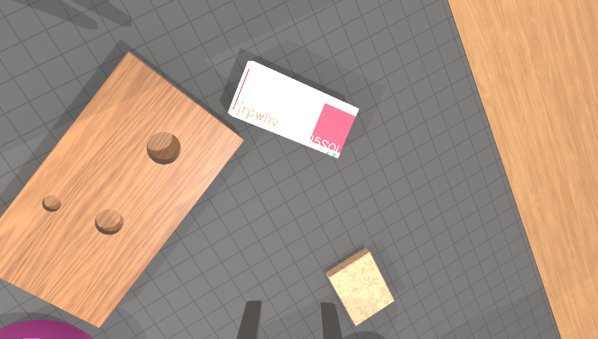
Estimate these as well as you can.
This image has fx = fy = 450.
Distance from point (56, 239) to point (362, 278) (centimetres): 23.3
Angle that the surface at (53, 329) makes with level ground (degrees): 90
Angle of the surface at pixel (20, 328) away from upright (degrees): 0
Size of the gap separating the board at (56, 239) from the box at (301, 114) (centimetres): 0.8
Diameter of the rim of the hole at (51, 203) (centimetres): 1.1
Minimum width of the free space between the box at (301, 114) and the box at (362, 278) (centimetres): 9.1
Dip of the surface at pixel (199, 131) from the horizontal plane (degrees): 0
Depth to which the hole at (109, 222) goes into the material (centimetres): 0.7
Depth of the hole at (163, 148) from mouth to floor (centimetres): 1.8
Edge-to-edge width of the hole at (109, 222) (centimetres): 1.8
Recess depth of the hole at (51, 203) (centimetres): 0.6
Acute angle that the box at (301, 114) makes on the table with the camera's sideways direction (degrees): 24
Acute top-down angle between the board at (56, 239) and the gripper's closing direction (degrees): 52
